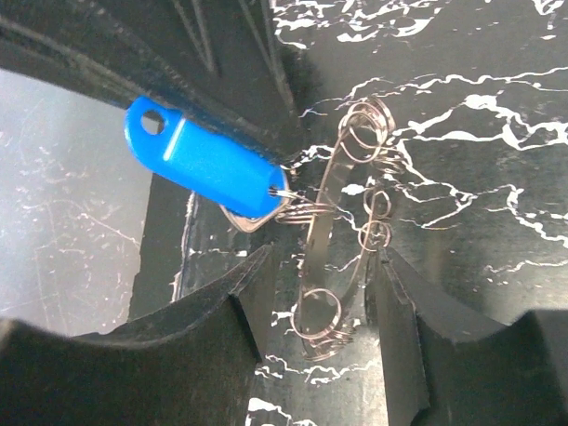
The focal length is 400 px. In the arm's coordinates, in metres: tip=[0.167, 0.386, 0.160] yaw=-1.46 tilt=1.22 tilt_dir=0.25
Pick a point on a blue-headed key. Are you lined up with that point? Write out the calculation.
Blue-headed key: pixel (196, 162)
Where the gripper would land if lowered straight down: (407, 292)
Error right in the picture ≈ -0.011 m
Error up in the picture ≈ 0.013 m
Picture right, in the arm's axes = (cos(yaw), sin(yaw)) = (cos(-1.46), sin(-1.46)) = (0.111, -0.994)
Picture up, in the arm's axes = (-sin(yaw), cos(yaw)) = (0.994, 0.111)
Move = error right × picture right + error up × picture up = -0.011 × (0.111, -0.994) + 0.013 × (0.994, 0.111) = (0.012, 0.012) m
Target = tip + move = (0.167, 0.386) + (0.012, 0.012) = (0.179, 0.398) m
Length of the move = √(0.012² + 0.012²) = 0.017 m
Lined up (within 0.02 m)? 0.017 < 0.02, so yes
